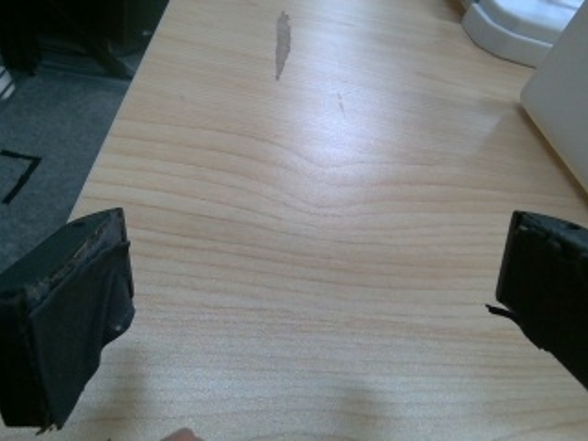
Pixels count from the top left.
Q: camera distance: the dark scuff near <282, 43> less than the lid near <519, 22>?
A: yes
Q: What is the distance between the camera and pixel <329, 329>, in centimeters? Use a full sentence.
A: Relative to the camera, pixel <329, 329> sits at a depth of 12.3 cm.
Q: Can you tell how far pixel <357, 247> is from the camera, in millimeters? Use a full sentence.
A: Pixel <357, 247> is at a depth of 148 mm.
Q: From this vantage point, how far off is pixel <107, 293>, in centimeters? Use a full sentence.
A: Pixel <107, 293> has a depth from the camera of 7.7 cm.
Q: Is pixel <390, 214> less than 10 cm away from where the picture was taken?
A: no
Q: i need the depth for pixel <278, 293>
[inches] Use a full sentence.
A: The depth of pixel <278, 293> is 5.0 in.
